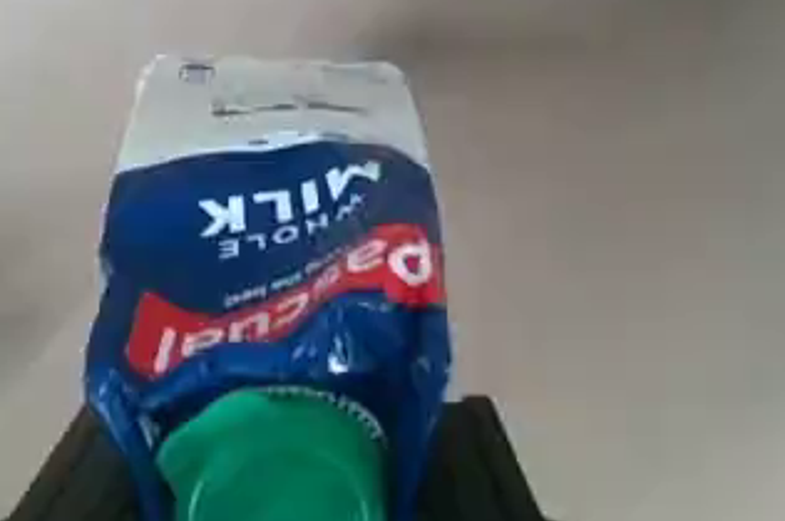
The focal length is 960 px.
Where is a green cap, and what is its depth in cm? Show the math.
Position in the image: (274, 472)
Opposite edges: (177, 504), (383, 504)
Size in the image = 383 - 177 = 206 px
True size ~ 2.5 cm
Distance = focal length * true size / size in the image = 960 * 2.5 / 206 = 11.7 cm
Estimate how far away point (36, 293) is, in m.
0.515
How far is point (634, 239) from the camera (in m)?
0.494
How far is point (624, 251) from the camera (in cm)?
49.7
